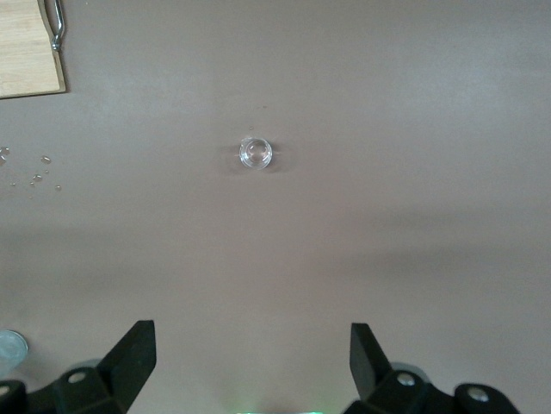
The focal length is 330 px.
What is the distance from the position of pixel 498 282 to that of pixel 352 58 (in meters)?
0.474

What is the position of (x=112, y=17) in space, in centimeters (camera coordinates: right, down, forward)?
(-25.7, -29.6, 51.3)

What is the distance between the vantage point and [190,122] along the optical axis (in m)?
0.545

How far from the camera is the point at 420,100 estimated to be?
537mm

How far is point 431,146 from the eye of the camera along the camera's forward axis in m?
0.552

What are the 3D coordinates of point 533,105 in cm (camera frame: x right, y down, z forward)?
(41.8, -16.8, 53.9)

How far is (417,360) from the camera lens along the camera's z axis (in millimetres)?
635

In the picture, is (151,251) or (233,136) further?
(151,251)

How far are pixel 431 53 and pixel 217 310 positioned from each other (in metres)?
0.567

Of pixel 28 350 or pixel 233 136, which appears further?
pixel 28 350

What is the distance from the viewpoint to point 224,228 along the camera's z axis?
582mm

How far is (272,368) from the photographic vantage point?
2.098 feet

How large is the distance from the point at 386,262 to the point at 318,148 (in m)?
0.236

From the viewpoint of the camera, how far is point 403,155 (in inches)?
21.88

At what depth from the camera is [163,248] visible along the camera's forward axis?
0.590 m

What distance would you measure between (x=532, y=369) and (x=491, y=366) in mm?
80

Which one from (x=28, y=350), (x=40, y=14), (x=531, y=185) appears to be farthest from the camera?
(x=28, y=350)
